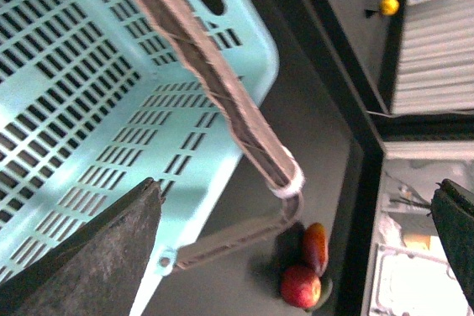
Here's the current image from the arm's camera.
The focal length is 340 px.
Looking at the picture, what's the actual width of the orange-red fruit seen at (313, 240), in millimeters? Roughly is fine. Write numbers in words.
Fifty-six millimetres

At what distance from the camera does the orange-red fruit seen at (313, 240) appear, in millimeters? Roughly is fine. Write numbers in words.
Seven hundred thirty-six millimetres

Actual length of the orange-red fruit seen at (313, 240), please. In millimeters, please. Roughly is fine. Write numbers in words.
One hundred two millimetres

